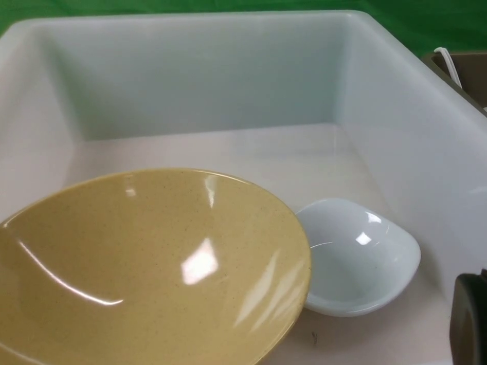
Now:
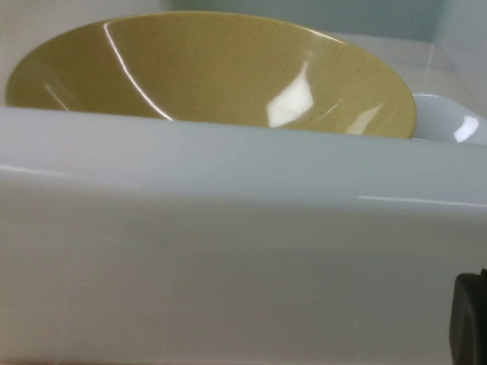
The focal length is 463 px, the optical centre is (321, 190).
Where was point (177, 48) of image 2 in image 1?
[91, 220]
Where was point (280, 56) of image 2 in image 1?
[190, 202]
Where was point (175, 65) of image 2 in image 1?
[92, 237]
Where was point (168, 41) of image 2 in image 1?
[81, 216]
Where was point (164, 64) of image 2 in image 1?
[81, 240]
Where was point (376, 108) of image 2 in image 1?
[283, 245]
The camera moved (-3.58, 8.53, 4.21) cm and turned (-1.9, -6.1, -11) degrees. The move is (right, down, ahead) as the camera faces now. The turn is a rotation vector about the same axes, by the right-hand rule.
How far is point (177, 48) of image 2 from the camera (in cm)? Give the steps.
Match in image 1: (91, 220)
Lens distortion: small
Corrected for the turn = (91, 220) rotated by (1.9, 6.1, 11) degrees = (149, 166)
Shift in y = 166 - 48 = 118 px
Pixels from centre = 166 - 190 = -24 px
Depth = (focal length * move down - pixels from centre * move ahead) / shift = (463 * 8.53 - (-24) * 4.21) / 118 = (3949.39 - (-101.04)) / 118 = 4050.43 / 118 = 34.3 cm
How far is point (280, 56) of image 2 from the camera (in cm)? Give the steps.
Match in image 1: (190, 202)
Lens distortion: small
Corrected for the turn = (190, 202) rotated by (1.9, 6.1, 11) degrees = (243, 167)
Shift in y = 167 - 56 = 111 px
Pixels from centre = 167 - 190 = -23 px
Depth = (focal length * move down - pixels from centre * move ahead) / shift = (463 * 8.53 - (-23) * 4.21) / 111 = (3949.39 - (-96.83)) / 111 = 4046.22 / 111 = 36.5 cm
